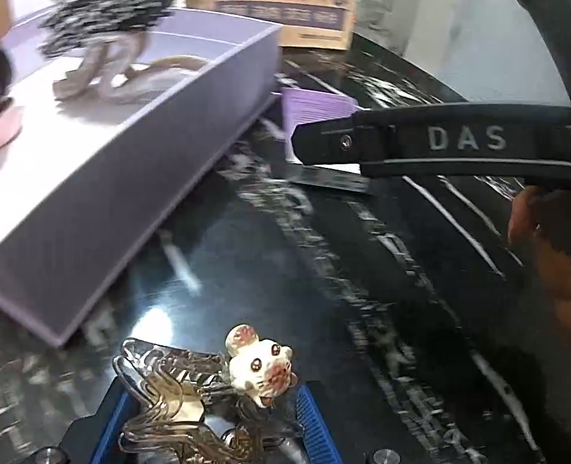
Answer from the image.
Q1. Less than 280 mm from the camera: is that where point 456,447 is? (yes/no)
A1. Yes.

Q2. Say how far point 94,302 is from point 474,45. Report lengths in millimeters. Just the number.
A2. 928

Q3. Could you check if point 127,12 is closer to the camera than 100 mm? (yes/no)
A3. No.

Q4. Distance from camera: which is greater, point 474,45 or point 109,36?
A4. point 474,45

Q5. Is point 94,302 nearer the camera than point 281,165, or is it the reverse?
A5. point 94,302

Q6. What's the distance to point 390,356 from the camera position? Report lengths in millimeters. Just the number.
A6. 141

